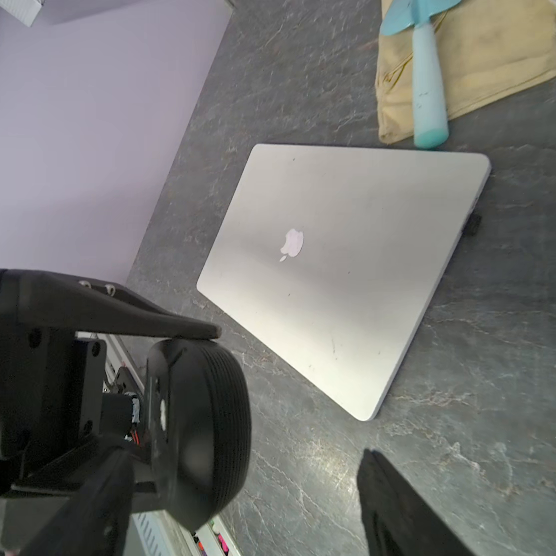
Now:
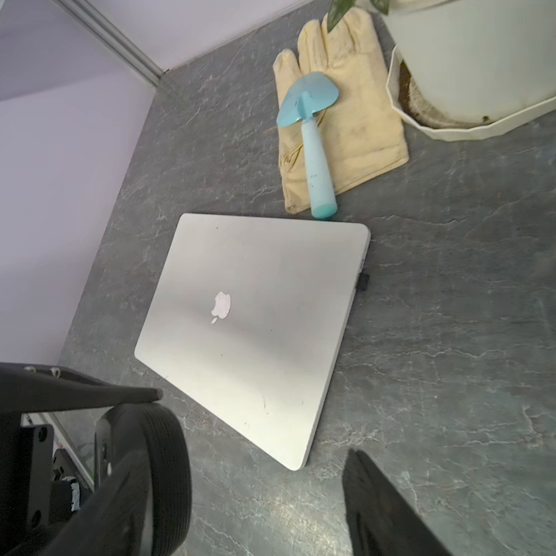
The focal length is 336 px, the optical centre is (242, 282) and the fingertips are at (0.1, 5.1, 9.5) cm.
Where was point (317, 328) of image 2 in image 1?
[405, 277]
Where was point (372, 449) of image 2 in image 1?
[459, 413]
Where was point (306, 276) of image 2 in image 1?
[398, 216]
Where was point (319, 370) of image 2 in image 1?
[403, 322]
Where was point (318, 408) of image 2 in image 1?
[398, 361]
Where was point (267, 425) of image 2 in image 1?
[335, 371]
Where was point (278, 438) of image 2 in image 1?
[347, 386]
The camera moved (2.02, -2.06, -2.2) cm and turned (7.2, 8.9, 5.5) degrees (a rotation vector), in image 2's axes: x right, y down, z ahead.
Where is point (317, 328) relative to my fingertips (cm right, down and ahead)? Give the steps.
Same point in image 1: (405, 277)
Lens distortion: small
Corrected for the turn = (405, 277) rotated by (-7.2, -8.9, -5.5) degrees = (346, 306)
Parallax in x = 346 - 317 = 29 px
Pixels from centre = 346 - 242 = 104 px
Depth = (focal length * move right - pixels from centre * move ahead) / parallax = (336 * 2.02 - 104 * (-2.2)) / 29 = (678.72 - (-228.8)) / 29 = 907.52 / 29 = 31.3 cm
Right of the camera ≈ 7.0 cm
Down from the camera ≈ 4.0 cm
From the fingertips = (right, down, depth) - fingertips = (7.0, 4.0, 31.3) - (0.1, 5.1, 9.5) = (6.9, -1.1, 21.8) cm
Is that point where the fingertips would close? no
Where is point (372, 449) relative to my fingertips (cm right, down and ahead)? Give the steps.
Same point in image 1: (459, 413)
Lens distortion: small
Corrected for the turn = (459, 413) rotated by (-7.2, -8.9, -5.5) degrees = (413, 432)
Parallax in x = 413 - 372 = 41 px
Pixels from centre = 413 - 242 = 171 px
Depth = (focal length * move right - pixels from centre * move ahead) / parallax = (336 * 2.02 - 171 * (-2.2)) / 41 = (678.72 - (-376.2)) / 41 = 1054.92 / 41 = 25.7 cm
Right of the camera ≈ 9.9 cm
Down from the camera ≈ 11.9 cm
From the fingertips = (right, down, depth) - fingertips = (9.9, 11.9, 25.7) - (0.1, 5.1, 9.5) = (9.8, 6.8, 16.2) cm
Is that point where the fingertips would close? no
